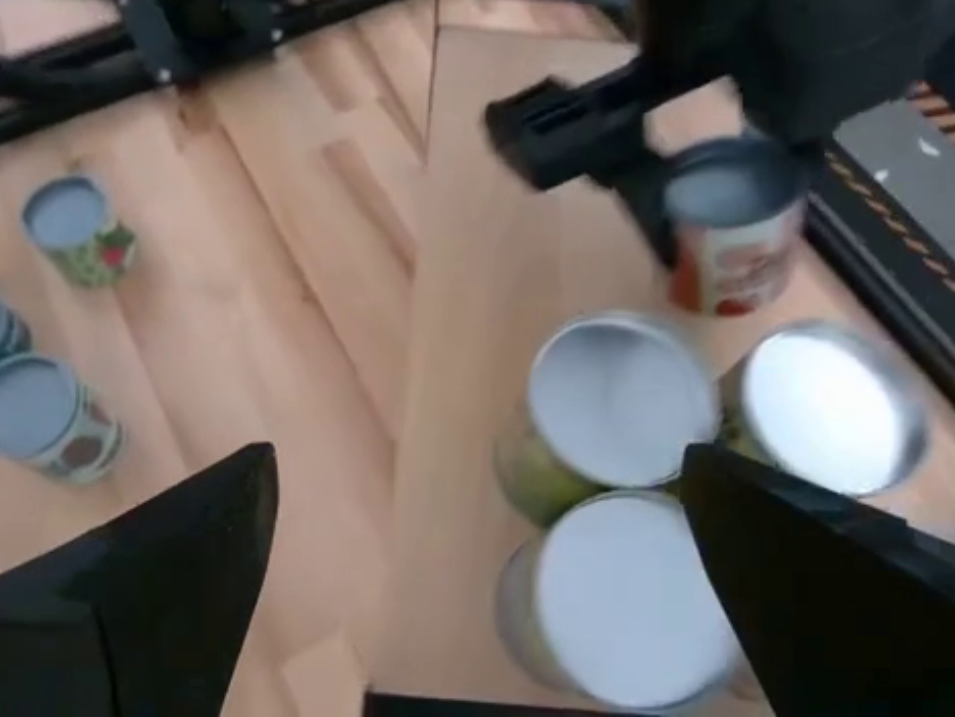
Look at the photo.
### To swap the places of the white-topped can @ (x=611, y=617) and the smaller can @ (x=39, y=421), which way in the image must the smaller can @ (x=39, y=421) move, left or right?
right

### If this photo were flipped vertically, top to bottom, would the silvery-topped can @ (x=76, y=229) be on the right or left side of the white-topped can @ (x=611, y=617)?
left

